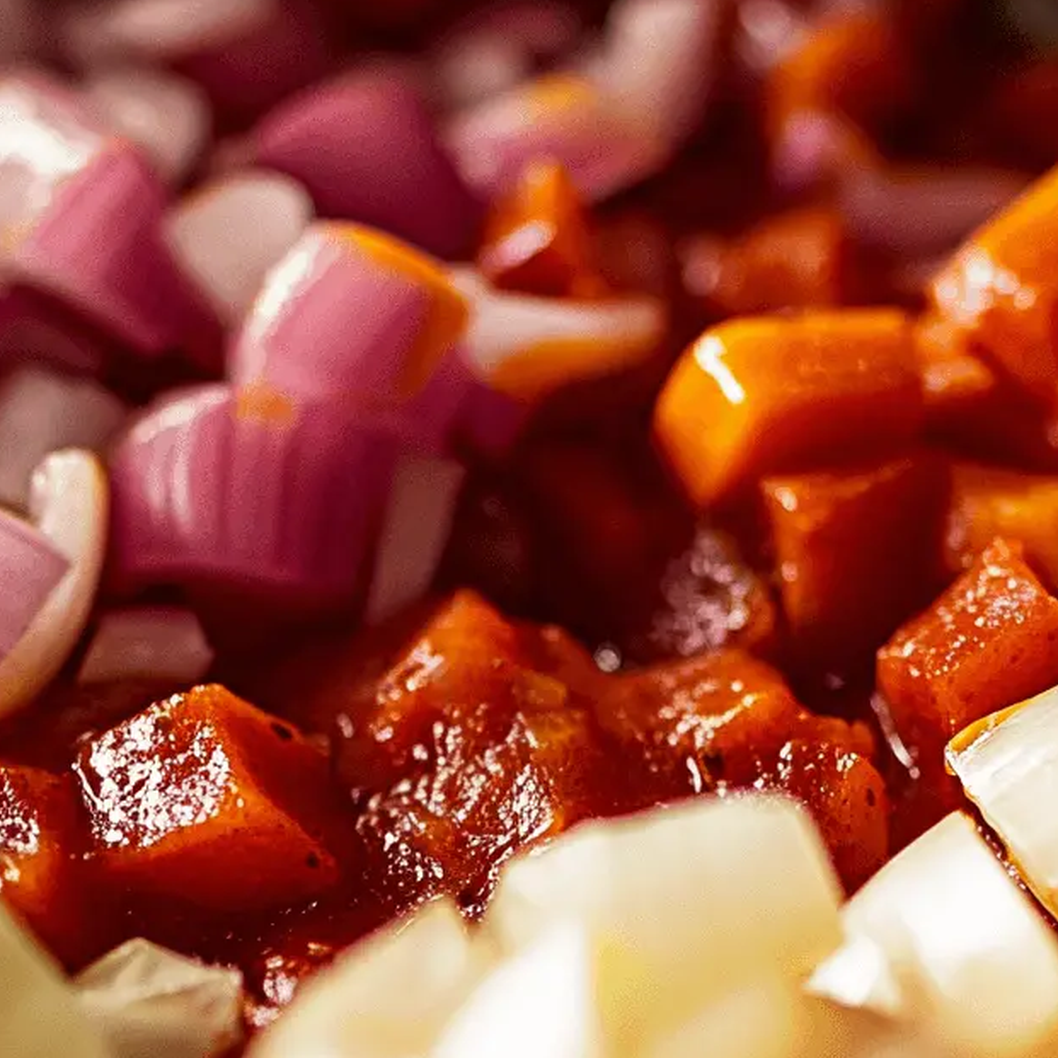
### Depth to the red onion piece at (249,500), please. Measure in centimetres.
Around 17.5 centimeters.

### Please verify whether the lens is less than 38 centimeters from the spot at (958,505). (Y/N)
Y

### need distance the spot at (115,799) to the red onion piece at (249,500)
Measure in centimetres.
My estimate is 2.0 centimeters.

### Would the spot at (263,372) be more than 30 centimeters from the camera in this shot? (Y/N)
N

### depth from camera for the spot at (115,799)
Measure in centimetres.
Estimated at 16.5 centimeters.

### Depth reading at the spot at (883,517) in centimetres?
That's 17.8 centimeters.

